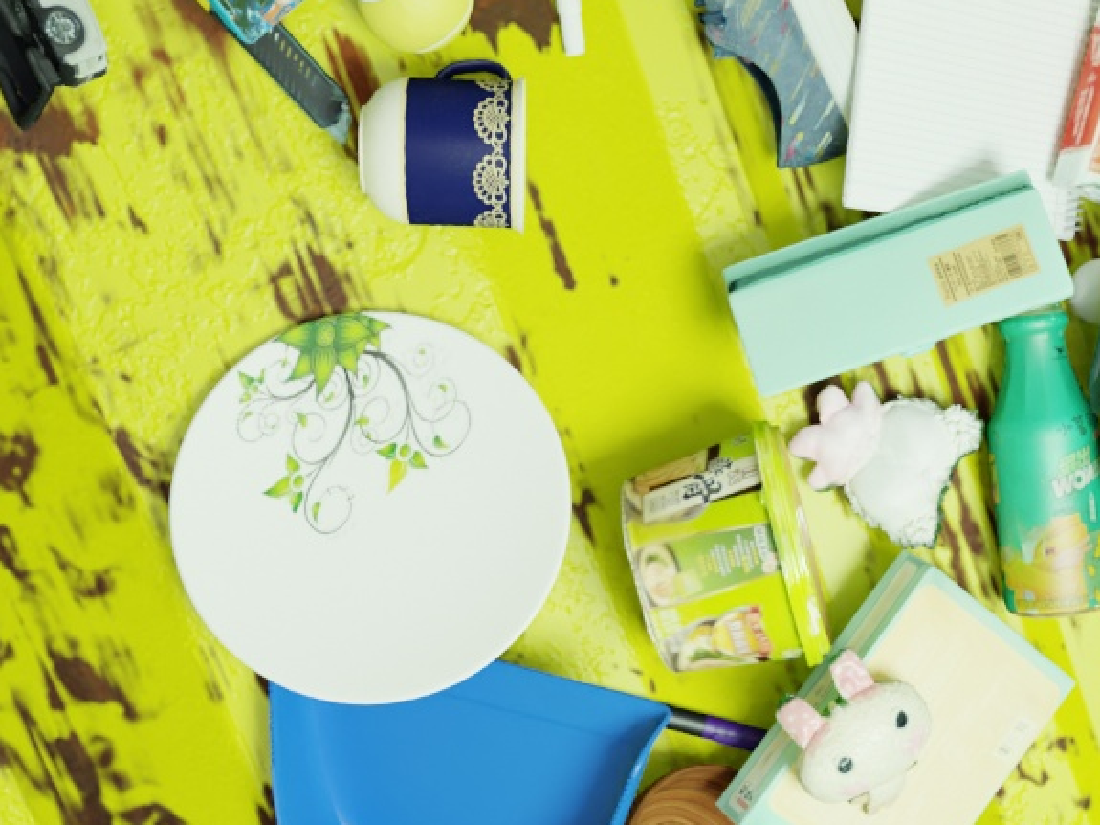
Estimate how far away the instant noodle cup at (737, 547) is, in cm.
101.8
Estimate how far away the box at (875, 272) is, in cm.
100.8
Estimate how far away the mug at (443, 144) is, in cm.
99.6
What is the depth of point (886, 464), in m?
1.050
